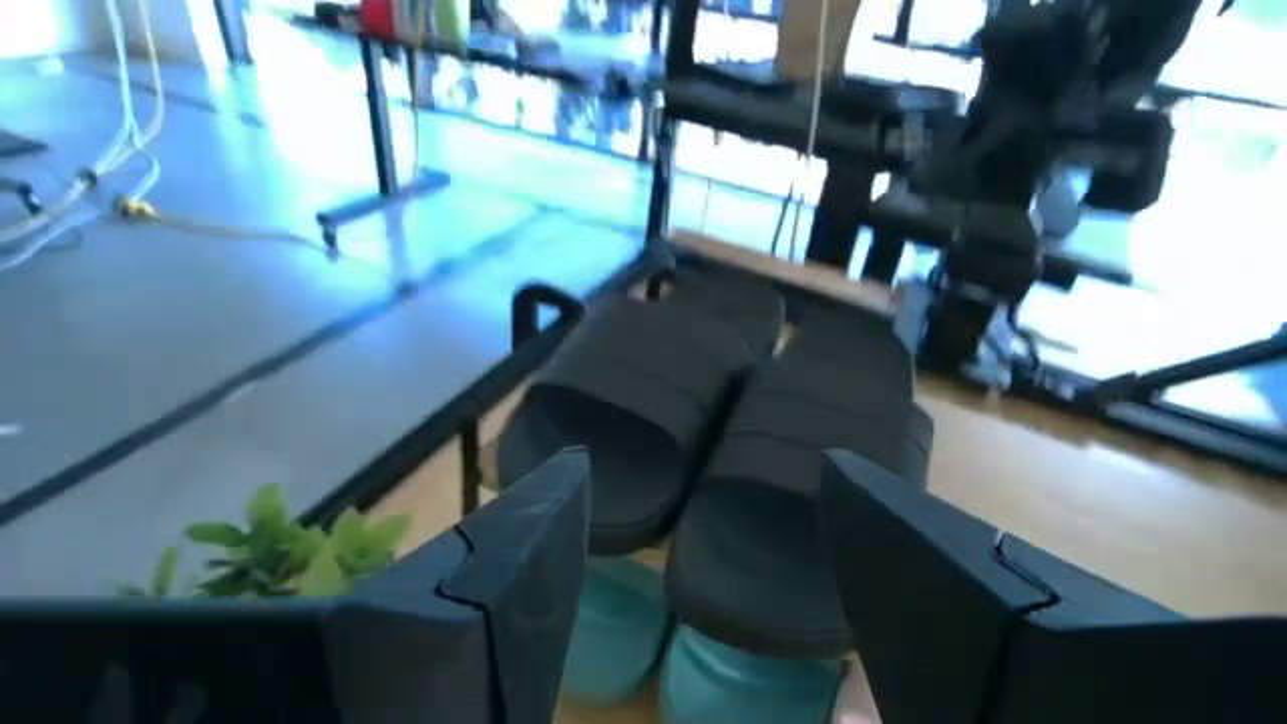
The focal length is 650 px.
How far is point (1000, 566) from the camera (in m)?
0.067
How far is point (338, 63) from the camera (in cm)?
386.1
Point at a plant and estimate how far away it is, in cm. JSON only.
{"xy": [284, 560], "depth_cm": 29.8}
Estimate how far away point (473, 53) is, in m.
2.145
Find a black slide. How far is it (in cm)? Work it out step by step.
Location: (632, 393)
Endpoints: (558, 352), (713, 437)
Size in pixels = √((713 − 558)² + (437 − 352)²) = 177 px
Physical size ≈ 8.6 cm
Distance from the camera = focal length × physical size / size in pixels = 650 × 8.6 / 177 = 31.6 cm
